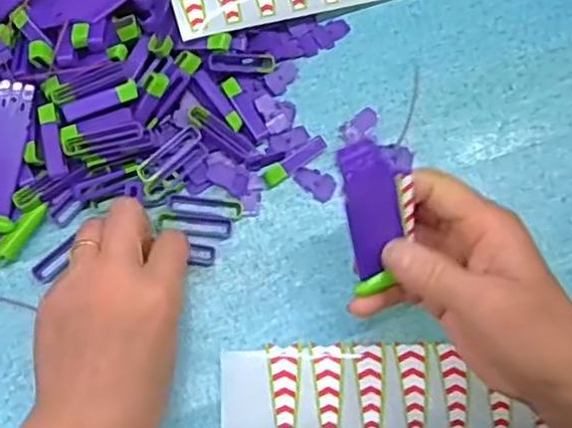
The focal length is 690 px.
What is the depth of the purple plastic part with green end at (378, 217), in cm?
33.9
